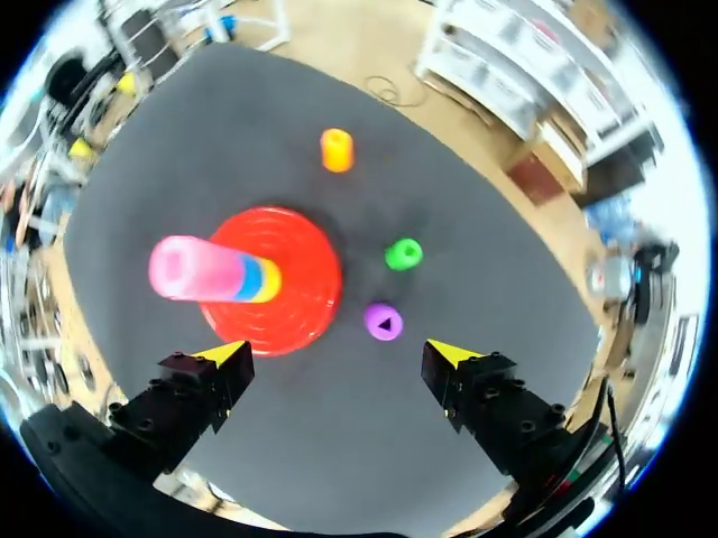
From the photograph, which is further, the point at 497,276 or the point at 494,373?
the point at 497,276

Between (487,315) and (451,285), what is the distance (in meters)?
0.069

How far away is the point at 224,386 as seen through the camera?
7.5 cm

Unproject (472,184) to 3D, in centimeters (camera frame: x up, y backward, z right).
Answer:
(10.7, -28.1, 17.5)

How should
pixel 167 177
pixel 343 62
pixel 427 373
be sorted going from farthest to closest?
1. pixel 343 62
2. pixel 167 177
3. pixel 427 373

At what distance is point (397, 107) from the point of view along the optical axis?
1.136 m

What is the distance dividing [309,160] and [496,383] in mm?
300

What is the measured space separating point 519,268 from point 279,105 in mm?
427

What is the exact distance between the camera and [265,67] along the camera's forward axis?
0.309 metres

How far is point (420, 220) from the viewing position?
0.276 meters

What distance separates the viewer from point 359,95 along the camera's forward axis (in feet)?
0.974

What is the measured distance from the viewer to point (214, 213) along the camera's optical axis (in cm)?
27.9

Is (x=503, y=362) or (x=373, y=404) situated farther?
(x=373, y=404)

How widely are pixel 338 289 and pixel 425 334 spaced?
0.385ft

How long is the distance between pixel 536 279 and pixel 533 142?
43.21 inches

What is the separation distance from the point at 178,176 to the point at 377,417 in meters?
0.446

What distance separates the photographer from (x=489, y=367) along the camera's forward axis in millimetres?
66

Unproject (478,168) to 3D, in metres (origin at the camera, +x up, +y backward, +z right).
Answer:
(0.516, -1.091, 0.733)

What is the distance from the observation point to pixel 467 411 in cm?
6.1

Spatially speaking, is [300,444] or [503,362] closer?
[503,362]

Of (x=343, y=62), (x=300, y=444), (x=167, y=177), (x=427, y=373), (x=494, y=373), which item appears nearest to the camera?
(x=494, y=373)

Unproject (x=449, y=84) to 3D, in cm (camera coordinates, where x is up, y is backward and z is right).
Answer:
(116.3, -111.8, 67.8)

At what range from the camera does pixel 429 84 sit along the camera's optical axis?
1.138m
